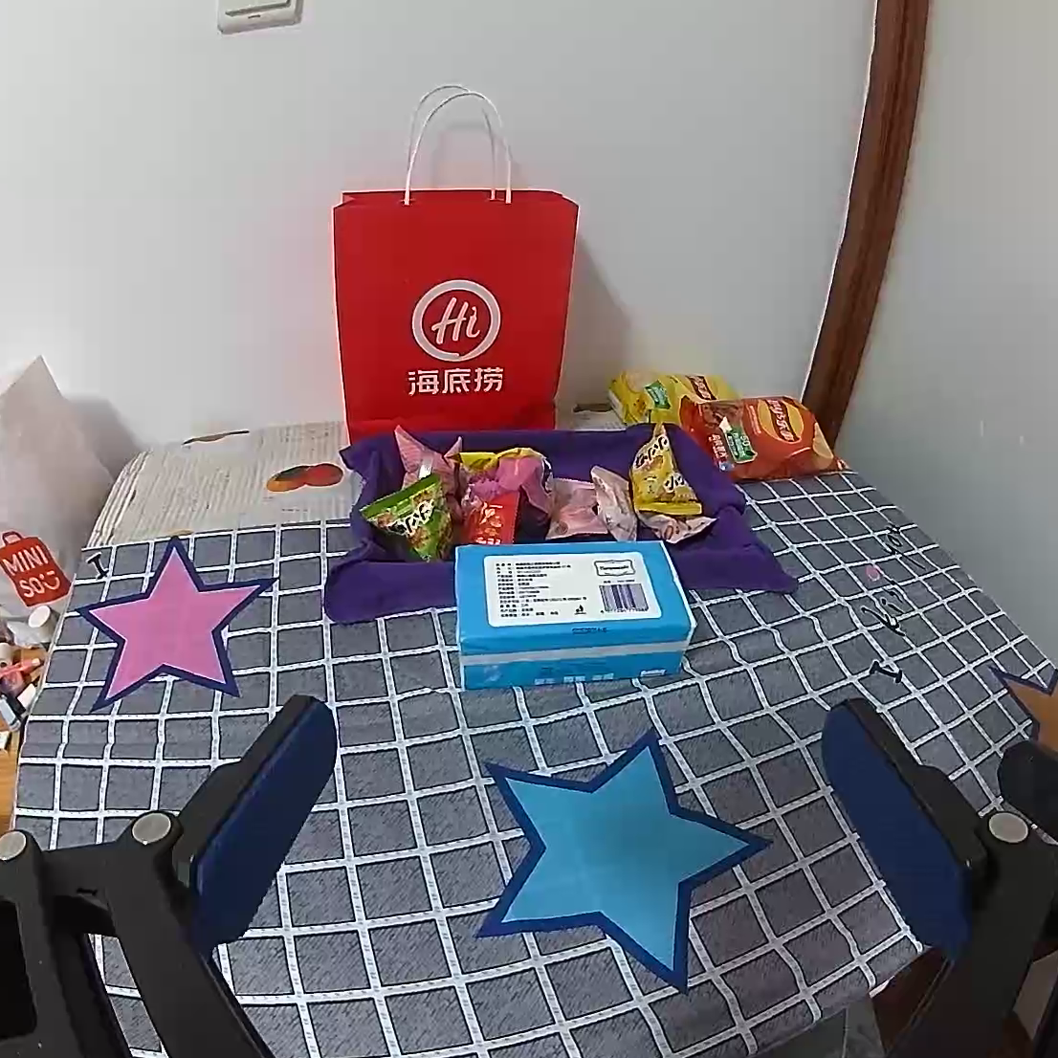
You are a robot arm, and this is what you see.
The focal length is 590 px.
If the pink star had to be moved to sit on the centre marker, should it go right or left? right
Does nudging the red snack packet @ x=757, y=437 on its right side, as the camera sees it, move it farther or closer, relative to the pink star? closer
